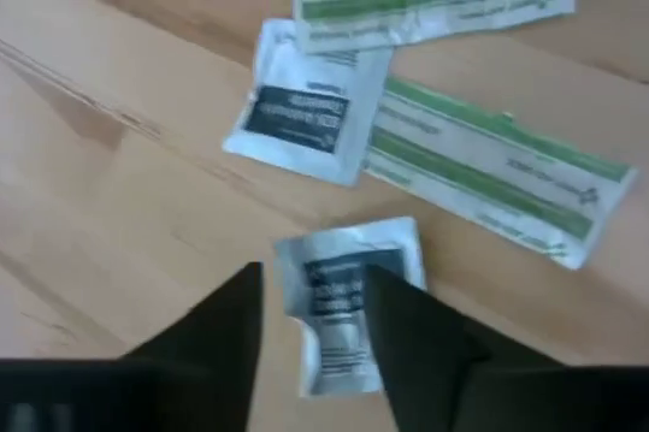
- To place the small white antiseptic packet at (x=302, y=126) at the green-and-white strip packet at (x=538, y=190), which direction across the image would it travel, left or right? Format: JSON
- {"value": "right"}
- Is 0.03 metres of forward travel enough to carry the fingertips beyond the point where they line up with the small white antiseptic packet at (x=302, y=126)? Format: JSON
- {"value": false}
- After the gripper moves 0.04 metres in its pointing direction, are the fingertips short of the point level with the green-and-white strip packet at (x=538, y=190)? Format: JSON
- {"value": false}
